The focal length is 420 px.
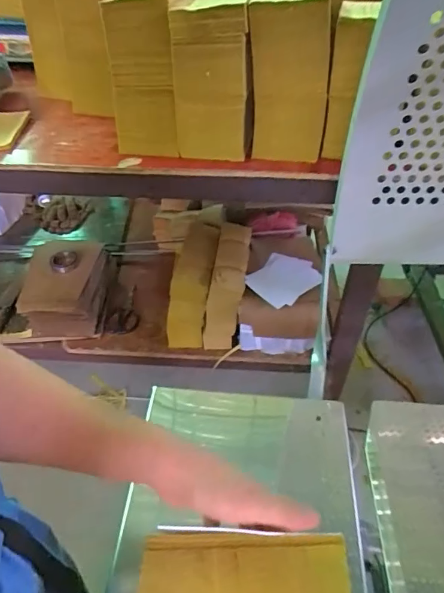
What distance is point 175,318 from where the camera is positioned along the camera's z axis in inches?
42.03

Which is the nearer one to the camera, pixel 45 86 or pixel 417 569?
pixel 417 569

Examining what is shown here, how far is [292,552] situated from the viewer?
0.342m

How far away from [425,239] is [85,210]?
1.196m

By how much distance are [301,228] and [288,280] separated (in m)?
0.205

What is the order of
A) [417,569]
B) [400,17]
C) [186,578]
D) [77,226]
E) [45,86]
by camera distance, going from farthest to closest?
[77,226], [45,86], [417,569], [400,17], [186,578]

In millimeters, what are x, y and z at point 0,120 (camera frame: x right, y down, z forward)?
(-449, -356, 851)

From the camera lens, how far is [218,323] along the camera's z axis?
1.046m

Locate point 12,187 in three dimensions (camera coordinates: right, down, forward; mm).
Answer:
(-400, -207, 801)

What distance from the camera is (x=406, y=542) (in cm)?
101.8

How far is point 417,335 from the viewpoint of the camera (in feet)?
5.164

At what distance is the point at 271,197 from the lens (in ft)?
2.648

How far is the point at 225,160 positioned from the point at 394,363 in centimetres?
113.0

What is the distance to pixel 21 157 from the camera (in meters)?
0.785

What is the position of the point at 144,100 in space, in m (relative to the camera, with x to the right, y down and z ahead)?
(-0.138, -0.347, 0.748)

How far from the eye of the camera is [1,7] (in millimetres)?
1000

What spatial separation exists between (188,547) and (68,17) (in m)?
0.994

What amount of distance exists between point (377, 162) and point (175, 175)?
35.4 centimetres

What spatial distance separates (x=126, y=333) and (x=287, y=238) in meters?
0.508

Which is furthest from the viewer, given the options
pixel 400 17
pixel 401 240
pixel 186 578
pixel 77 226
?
pixel 77 226

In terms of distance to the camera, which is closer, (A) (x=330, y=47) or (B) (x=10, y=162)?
(A) (x=330, y=47)

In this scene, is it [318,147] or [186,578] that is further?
[318,147]

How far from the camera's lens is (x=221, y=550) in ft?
1.118
